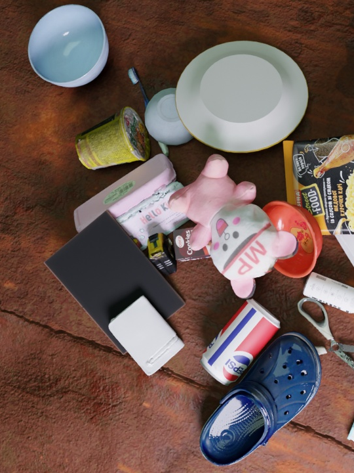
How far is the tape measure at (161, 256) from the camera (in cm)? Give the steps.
Edge pixels: (156, 233), (168, 274)
Real span ≈ 7.4 cm
Span in the image = √((168 - 156)² + (274 - 233)²) = 43 px
Focal length ≈ 600 px
Depth = focal length · real span / span in the image = 600 · 7.4 / 43 = 103.3 cm
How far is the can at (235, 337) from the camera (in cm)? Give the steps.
Edge pixels: (266, 309), (211, 376)
Real span ≈ 14.0 cm
Span in the image = √((266 - 211)² + (376 - 309)²) = 87 px
Depth = focal length · real span / span in the image = 600 · 14.0 / 87 = 96.6 cm
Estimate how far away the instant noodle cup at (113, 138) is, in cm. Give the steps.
Edge pixels: (83, 165), (145, 127)
Real span ≈ 13.0 cm
Span in the image = √((145 - 83)² + (165 - 127)²) = 73 px
Depth = focal length · real span / span in the image = 600 · 13.0 / 73 = 106.8 cm
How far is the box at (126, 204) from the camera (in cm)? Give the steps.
Edge pixels: (76, 231), (174, 168)
Real span ≈ 20.4 cm
Span in the image = √((174 - 76)² + (231 - 168)²) = 117 px
Depth = focal length · real span / span in the image = 600 · 20.4 / 117 = 104.6 cm
